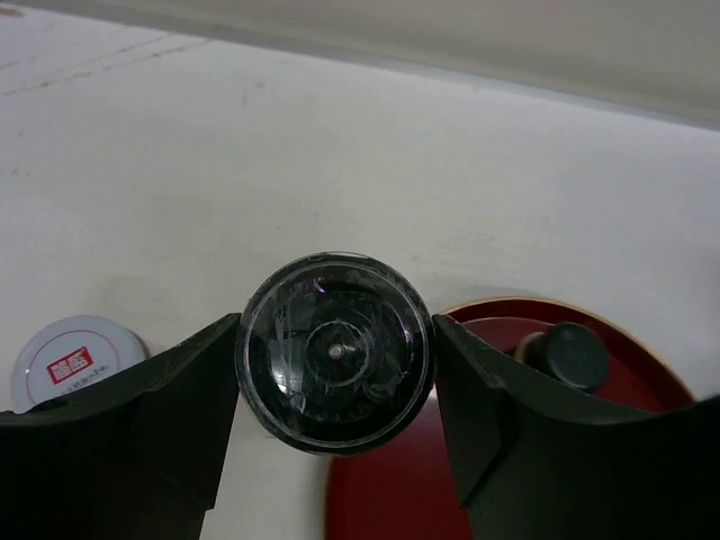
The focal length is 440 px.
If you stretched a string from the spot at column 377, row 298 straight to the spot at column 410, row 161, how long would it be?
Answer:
29.0 cm
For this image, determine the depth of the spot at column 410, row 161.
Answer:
40.1 cm
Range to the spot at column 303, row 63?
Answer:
42.5 cm
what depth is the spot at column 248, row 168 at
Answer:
38.0 cm
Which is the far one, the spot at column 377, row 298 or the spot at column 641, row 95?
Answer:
the spot at column 641, row 95
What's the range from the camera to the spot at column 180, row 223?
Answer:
35.7 cm
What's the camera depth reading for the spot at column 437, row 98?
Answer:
42.9 cm
